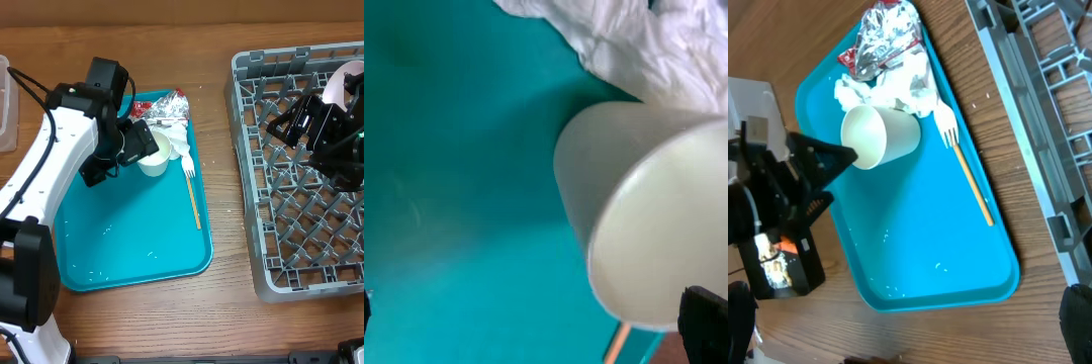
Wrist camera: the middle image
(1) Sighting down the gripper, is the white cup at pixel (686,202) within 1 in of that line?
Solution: no
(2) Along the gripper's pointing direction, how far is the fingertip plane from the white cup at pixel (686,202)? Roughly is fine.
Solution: approx. 2 in
